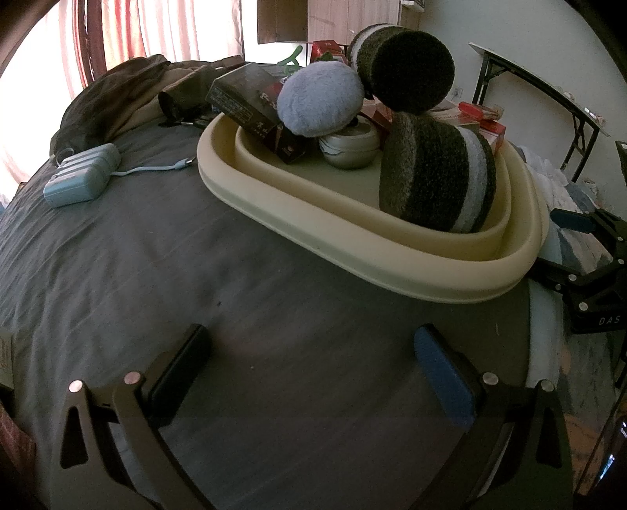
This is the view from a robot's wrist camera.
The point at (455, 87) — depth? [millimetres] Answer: 1250 millimetres.
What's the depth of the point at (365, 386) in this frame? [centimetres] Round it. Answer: 9 centimetres.
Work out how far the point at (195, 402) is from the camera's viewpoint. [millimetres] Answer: 79 millimetres.
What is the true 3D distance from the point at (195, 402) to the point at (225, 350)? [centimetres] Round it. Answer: 3 centimetres.
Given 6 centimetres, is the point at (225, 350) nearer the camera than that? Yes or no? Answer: No.
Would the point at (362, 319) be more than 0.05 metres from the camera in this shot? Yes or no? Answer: Yes.
